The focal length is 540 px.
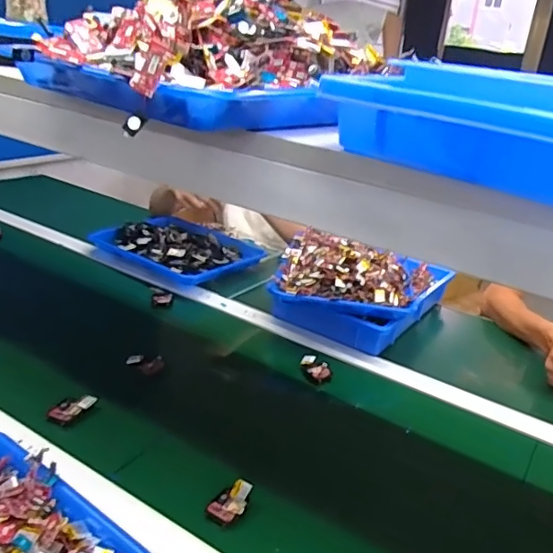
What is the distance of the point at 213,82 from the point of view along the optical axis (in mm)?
346

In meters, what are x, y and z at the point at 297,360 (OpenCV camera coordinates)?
(0.035, 0.132, 0.845)

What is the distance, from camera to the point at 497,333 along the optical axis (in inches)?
38.75

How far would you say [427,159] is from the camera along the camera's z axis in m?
0.312

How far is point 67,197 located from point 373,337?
4.023ft

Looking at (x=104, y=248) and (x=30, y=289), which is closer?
(x=104, y=248)

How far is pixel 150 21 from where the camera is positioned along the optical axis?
382 millimetres

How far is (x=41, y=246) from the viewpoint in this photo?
4.562 feet

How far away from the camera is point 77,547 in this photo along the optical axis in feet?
1.712

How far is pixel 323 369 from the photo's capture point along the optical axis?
82.6 cm

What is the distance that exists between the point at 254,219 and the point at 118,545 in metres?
0.927

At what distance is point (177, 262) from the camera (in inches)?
43.48

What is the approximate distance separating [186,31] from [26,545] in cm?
45.1

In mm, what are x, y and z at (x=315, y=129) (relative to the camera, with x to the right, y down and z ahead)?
(30, -108, 393)

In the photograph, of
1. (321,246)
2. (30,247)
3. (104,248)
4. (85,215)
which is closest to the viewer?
(321,246)

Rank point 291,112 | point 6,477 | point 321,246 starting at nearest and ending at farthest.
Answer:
1. point 291,112
2. point 6,477
3. point 321,246

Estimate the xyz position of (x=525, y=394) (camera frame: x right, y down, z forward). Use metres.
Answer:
(0.407, 0.192, 0.837)

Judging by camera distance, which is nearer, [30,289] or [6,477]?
[6,477]

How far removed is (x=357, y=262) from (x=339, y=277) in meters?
0.059

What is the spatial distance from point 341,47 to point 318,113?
8.5cm

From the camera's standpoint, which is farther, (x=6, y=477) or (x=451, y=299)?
(x=451, y=299)

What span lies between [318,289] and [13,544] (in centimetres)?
53.3

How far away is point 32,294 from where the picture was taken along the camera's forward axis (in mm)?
1530
